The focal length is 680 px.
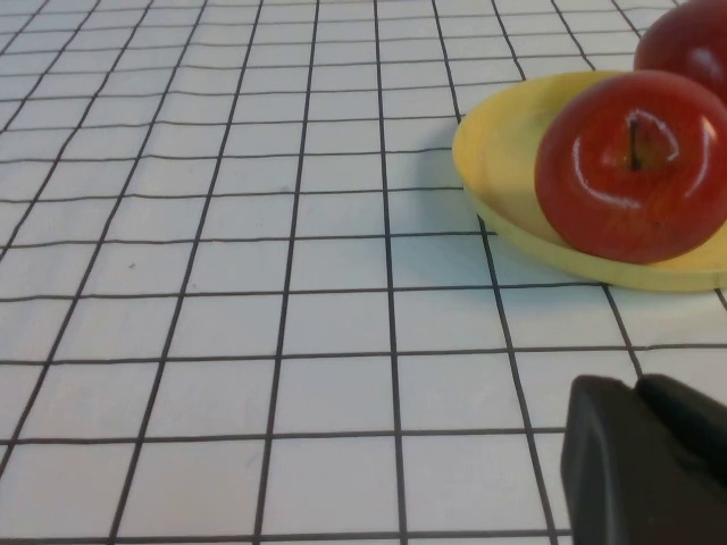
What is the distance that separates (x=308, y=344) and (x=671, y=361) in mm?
143

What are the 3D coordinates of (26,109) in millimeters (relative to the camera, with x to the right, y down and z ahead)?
(-216, -112, 450)

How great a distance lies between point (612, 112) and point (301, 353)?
15.6cm

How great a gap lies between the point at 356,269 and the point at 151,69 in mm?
264

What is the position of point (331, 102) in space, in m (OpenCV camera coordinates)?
(-0.018, -0.114, 0.437)

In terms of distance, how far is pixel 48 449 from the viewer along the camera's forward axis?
0.254 metres

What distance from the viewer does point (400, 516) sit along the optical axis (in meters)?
0.226

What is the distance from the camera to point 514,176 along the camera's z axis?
1.200 ft

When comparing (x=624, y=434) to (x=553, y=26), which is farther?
(x=553, y=26)

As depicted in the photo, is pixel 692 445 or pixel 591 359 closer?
pixel 692 445

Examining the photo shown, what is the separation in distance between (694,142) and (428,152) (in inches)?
6.20

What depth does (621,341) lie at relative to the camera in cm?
27.6

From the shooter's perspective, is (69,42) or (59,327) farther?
(69,42)

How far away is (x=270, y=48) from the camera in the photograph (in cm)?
50.3

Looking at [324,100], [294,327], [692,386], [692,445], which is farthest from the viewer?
[324,100]

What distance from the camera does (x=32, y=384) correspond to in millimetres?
277

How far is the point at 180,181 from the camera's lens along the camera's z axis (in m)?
0.379

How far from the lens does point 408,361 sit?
0.901 feet

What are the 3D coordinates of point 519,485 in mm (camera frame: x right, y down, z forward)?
(54, 69, 232)

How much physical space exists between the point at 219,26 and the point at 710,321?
1.368 ft

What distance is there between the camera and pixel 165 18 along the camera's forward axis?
0.554m

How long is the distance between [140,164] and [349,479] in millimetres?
241

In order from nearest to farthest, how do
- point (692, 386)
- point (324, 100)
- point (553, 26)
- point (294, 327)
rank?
1. point (692, 386)
2. point (294, 327)
3. point (324, 100)
4. point (553, 26)
